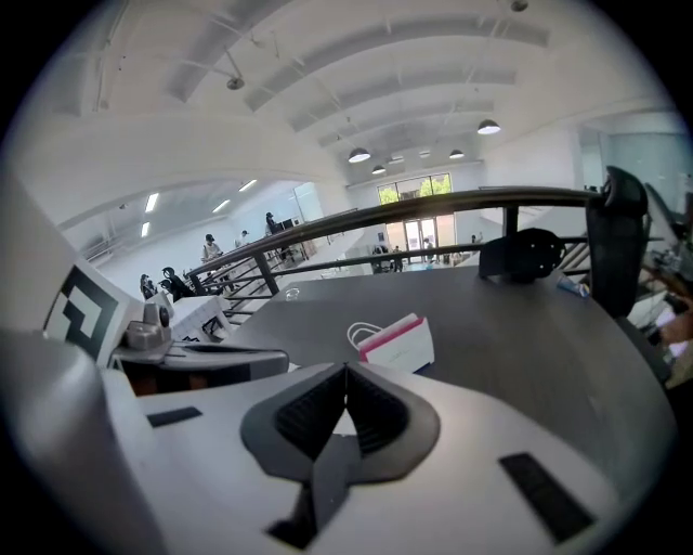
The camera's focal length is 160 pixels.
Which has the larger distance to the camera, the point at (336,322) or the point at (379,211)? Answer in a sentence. Of the pair the point at (336,322) and the point at (379,211), the one farther out is the point at (379,211).
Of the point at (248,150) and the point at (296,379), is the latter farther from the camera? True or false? False
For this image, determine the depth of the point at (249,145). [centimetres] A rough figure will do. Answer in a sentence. From the viewpoint of this photo, the point at (249,145) is 233cm away.
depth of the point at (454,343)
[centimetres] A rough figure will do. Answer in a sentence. In camera coordinates, the point at (454,343) has a depth of 29cm.
